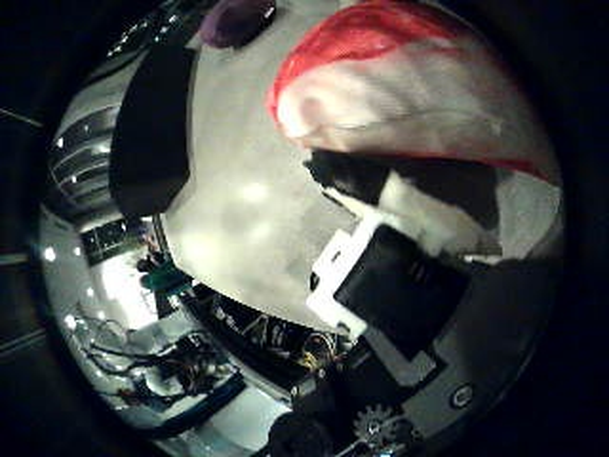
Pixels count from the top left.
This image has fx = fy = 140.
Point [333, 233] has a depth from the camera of 3.8 in.
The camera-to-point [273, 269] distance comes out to 5.4 in.
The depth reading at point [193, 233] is 9.3 in.
